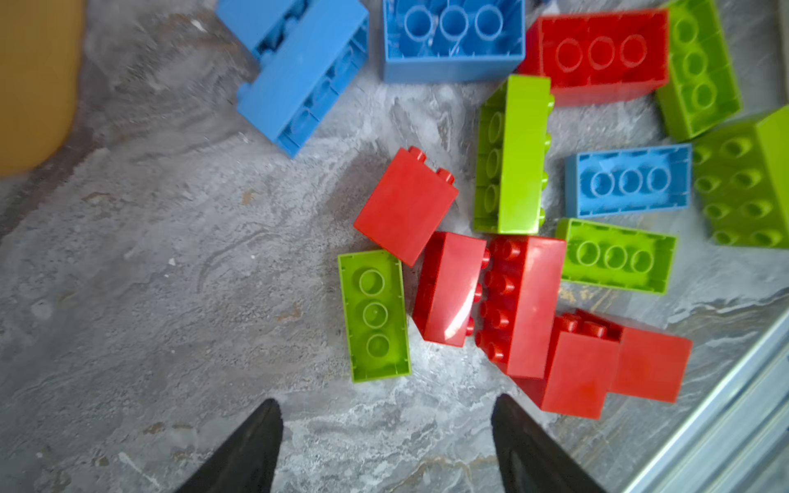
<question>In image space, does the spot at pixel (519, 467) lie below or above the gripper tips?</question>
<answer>Below.</answer>
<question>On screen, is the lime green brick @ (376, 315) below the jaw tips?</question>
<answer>No.</answer>
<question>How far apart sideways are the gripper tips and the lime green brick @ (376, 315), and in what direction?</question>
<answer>0.4 centimetres left.</answer>
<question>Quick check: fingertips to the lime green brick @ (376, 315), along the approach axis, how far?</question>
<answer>Around 5.6 centimetres.</answer>
